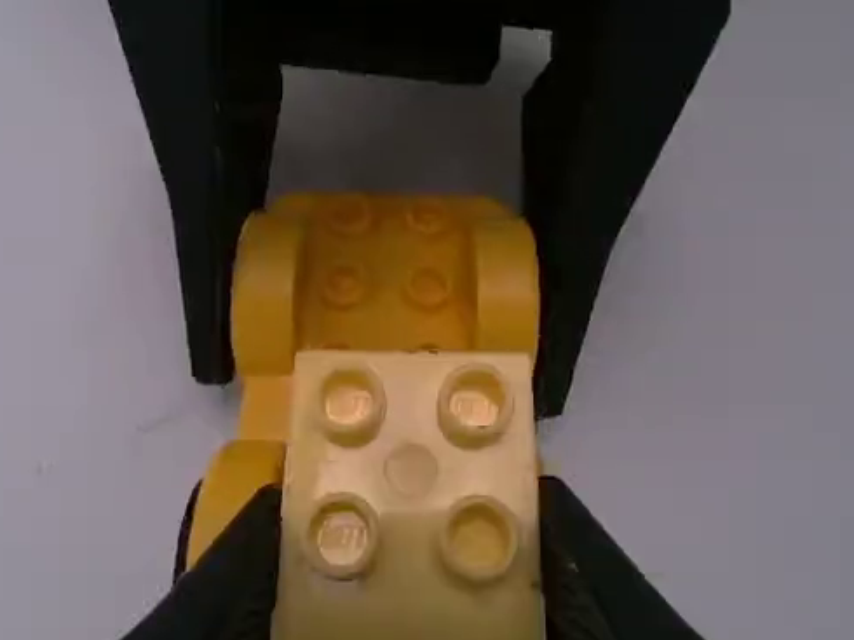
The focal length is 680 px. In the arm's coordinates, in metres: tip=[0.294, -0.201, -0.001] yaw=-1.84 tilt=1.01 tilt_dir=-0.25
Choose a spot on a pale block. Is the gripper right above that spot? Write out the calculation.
Pale block: pixel (410, 457)
Spot straight below the gripper: (412, 518)
Offset right in the image ≈ 0.000 m
Offset up in the image ≈ 0.005 m
Image right, in the arm's axes = (cos(yaw), sin(yaw)) = (cos(-1.84), sin(-1.84)) = (-0.266, -0.964)
Image up, in the arm's axes = (-sin(yaw), cos(yaw)) = (0.964, -0.266)
Move = offset right × image right + offset up × image up = 0.000 × (-0.266, -0.964) + 0.005 × (0.964, -0.266) = (0.005, -0.001) m
Target = tip + move = (0.294, -0.201) + (0.005, -0.001) = (0.299, -0.202) m
Length of the move = √(0.005² + (-0.001)²) = 0.005 m
Lined up (within 0.02 m)? 0.005 < 0.02, so yes
